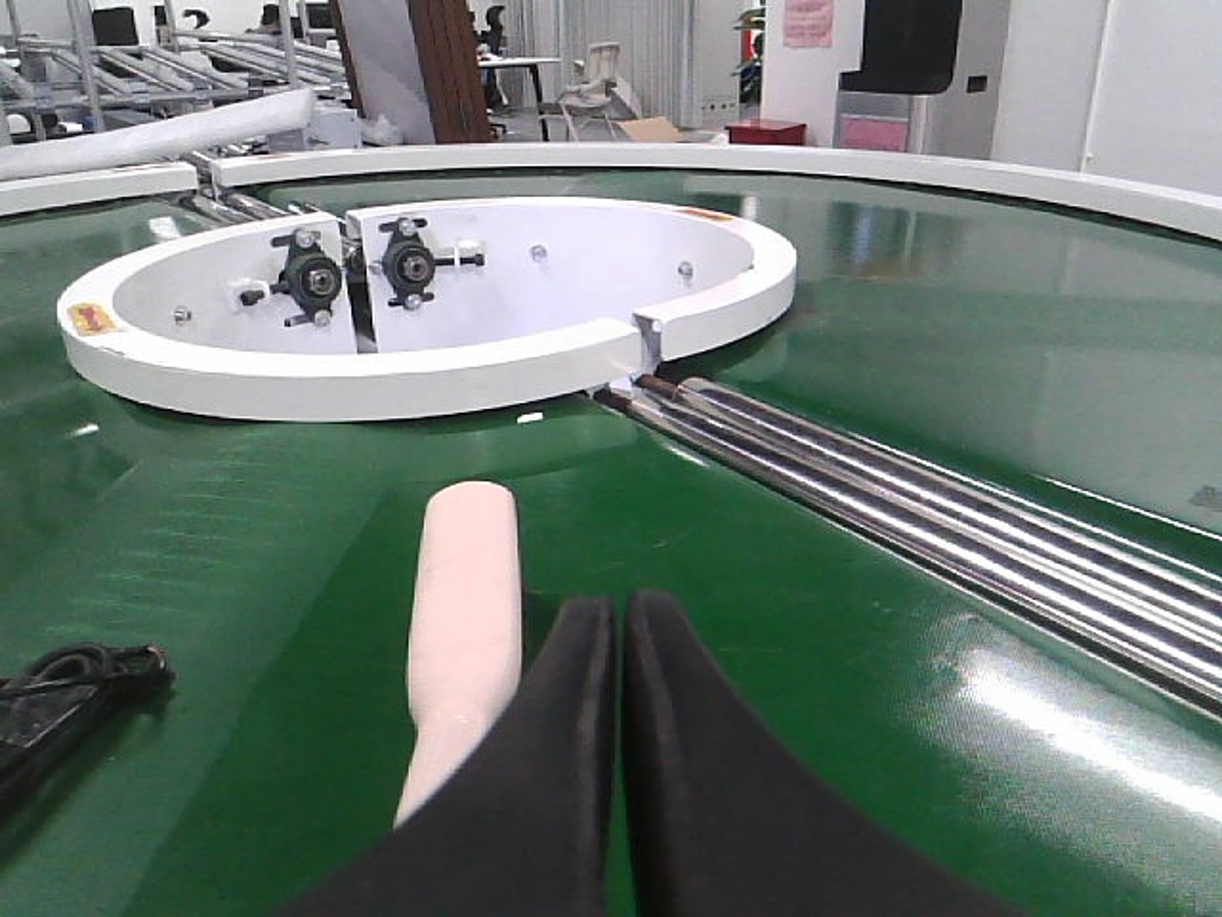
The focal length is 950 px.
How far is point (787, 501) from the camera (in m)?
0.513
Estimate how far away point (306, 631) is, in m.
0.413
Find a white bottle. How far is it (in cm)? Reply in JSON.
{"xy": [466, 614], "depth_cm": 32.1}
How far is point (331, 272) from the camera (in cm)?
103.2
